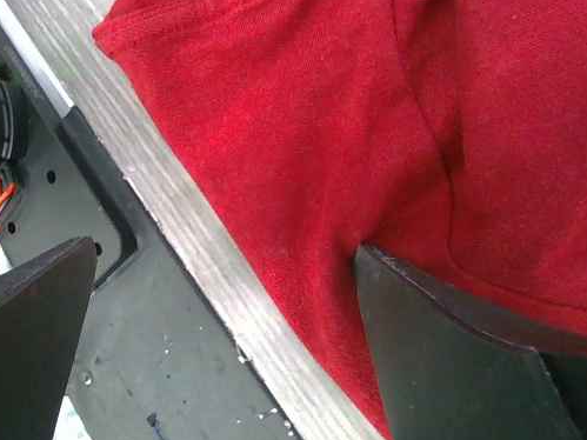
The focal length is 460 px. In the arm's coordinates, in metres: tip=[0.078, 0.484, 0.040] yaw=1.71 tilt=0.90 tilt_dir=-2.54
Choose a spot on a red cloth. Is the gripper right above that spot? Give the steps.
Red cloth: at (384, 82)
Going straight down, the gripper lands at: (243, 247)
Error right in the picture ≈ 0.046 m
Error up in the picture ≈ 0.053 m
Picture right, in the arm's axes = (cos(yaw), sin(yaw)) = (cos(1.71), sin(1.71)) = (-0.139, 0.990)
Picture up, in the arm's axes = (-sin(yaw), cos(yaw)) = (-0.990, -0.139)
Move = error right * picture right + error up * picture up = 0.046 * (-0.139, 0.990) + 0.053 * (-0.990, -0.139) = (-0.059, 0.038) m
Target = tip + move = (0.078, 0.484) + (-0.059, 0.038) = (0.019, 0.522) m
Length of the move = sqrt((-0.059)^2 + 0.038^2) = 0.070 m
Lined up (within 0.02 m)? 0.070 >= 0.02, so no
